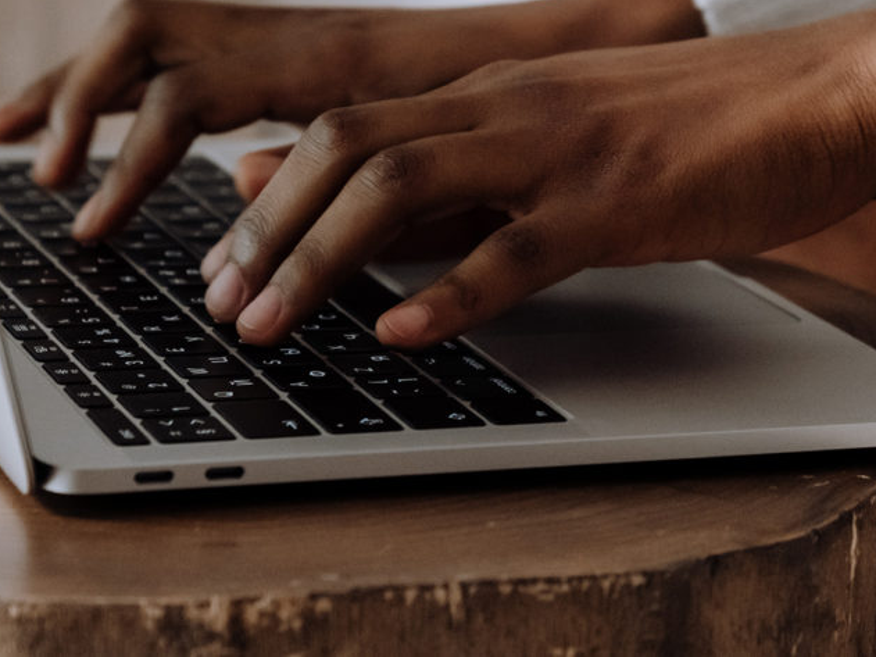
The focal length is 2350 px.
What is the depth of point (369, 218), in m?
0.593
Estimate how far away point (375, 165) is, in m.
0.599
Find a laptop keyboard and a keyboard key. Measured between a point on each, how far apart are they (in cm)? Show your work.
Laptop keyboard: pixel (195, 357), depth: about 58.9 cm
Keyboard key: pixel (344, 411), depth: about 55.2 cm
Gap in the image plane: about 3.8 cm
Depth gap = 58.9 - 55.2 = 3.7 cm
Distance = sqrt(gap in the image plane^2 + depth gap^2) = sqrt(3.8^2 + 3.7^2) = 5.3 cm
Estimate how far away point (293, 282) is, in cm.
59.2
